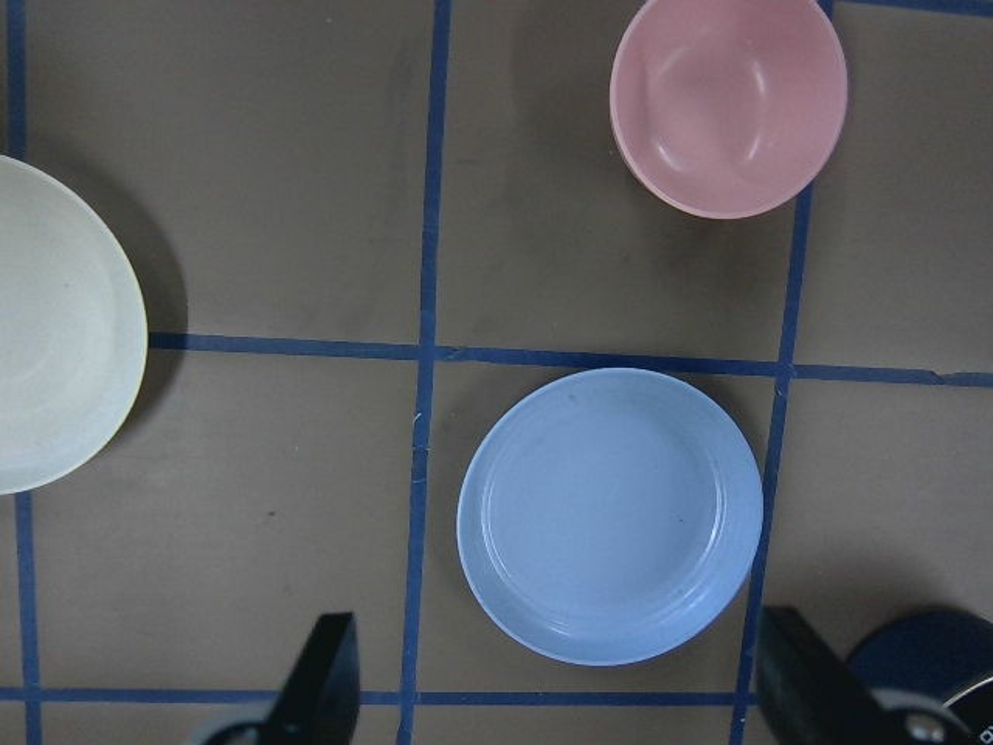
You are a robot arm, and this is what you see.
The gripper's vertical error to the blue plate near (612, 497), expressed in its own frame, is 6.2 cm down.
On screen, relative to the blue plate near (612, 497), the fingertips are lower.
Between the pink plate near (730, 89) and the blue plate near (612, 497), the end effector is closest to the blue plate.
